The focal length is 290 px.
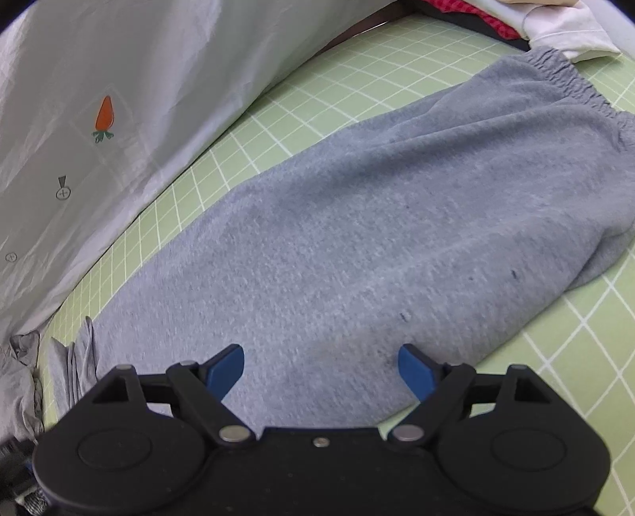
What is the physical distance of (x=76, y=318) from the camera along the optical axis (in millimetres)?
375

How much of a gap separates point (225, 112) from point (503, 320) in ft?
1.338

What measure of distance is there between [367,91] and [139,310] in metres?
0.360

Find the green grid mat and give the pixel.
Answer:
[575,341]

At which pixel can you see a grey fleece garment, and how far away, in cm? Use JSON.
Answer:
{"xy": [357, 246], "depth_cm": 20.5}

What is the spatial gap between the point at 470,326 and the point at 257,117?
1.222 ft

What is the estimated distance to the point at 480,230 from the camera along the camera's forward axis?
6.51 inches

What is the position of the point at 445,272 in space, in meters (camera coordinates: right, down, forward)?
(0.070, -0.002, 0.157)

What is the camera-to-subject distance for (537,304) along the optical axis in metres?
0.135

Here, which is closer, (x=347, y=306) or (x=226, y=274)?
(x=347, y=306)

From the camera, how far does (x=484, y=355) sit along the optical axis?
147 millimetres

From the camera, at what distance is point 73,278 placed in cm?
41.3

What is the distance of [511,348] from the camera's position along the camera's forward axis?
146 mm

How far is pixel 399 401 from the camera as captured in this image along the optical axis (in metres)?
0.151

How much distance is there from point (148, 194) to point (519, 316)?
0.473 metres

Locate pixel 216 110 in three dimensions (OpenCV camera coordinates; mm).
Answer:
(-147, -229, 349)

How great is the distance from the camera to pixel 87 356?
11.09 inches

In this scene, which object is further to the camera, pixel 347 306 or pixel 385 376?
pixel 347 306

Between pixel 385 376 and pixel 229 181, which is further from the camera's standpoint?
pixel 229 181
